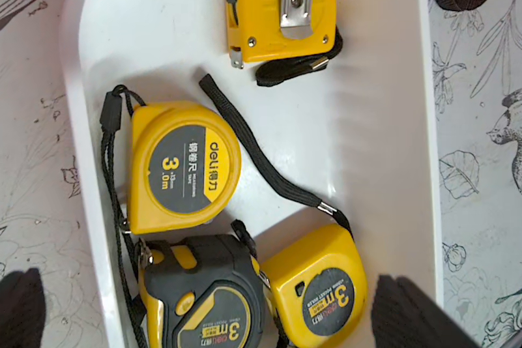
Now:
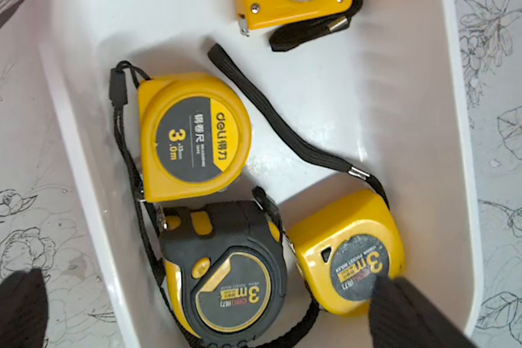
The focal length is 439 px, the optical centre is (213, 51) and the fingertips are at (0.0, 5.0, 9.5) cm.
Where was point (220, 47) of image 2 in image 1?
[211, 78]
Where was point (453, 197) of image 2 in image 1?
[421, 229]
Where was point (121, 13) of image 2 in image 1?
[117, 36]
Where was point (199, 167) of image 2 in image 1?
[189, 197]
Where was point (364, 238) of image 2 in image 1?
[334, 272]
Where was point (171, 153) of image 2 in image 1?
[162, 182]
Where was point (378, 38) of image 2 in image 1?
[353, 80]
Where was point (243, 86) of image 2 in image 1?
[230, 117]
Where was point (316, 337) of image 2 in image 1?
out of view
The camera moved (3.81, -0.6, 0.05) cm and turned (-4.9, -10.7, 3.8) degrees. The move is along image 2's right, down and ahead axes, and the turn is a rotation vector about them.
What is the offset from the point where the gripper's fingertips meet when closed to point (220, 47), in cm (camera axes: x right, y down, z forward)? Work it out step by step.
Match in image 1: (211, 78)
Lens distortion: small
With the camera's turn undone = (211, 78) rotated by (4.9, 10.7, -3.8) degrees = (294, 38)
Disparity in x = 294 - 220 = 74 px
Pixels from centre = 294 - 213 = 81 px
Depth = (focal length × move right - pixels from centre × move ahead) / disparity = (439 × 3.81 - 81 × 0.05) / 74 = (1672.59 - 4.05) / 74 = 1668.54 / 74 = 22.5 cm
Right of the camera = (x - centre x) × depth / focal length = (220 - 213) × 22.5 / 439 = 0.4 cm
Down from the camera = (y - centre y) × depth / focal length = (47 - 51) × 22.5 / 439 = -0.2 cm
Offset = (right, down, depth) - fingertips = (0.4, -0.2, 22.5) - (0.0, 5.0, 9.5) = (0.4, -5.2, 13.0) cm
Would closing now pinch that exact spot? no
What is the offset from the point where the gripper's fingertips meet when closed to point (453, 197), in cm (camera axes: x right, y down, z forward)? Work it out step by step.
Match in image 1: (421, 229)
Lens distortion: small
With the camera's turn undone = (421, 229) rotated by (4.9, 10.7, -3.8) degrees = (535, 187)
Disparity in x = 535 - 453 = 82 px
Pixels from centre = 535 - 213 = 322 px
Depth = (focal length × move right - pixels from centre × move ahead) / disparity = (439 × 3.81 - 322 × 0.05) / 82 = (1672.59 - 16.1) / 82 = 1656.49 / 82 = 20.2 cm
Right of the camera ≈ 11.1 cm
Down from the camera ≈ 6.2 cm
Offset = (right, down, depth) - fingertips = (11.1, 6.2, 20.2) - (0.0, 5.0, 9.5) = (11.1, 1.2, 10.7) cm
Would closing now pinch that exact spot? no
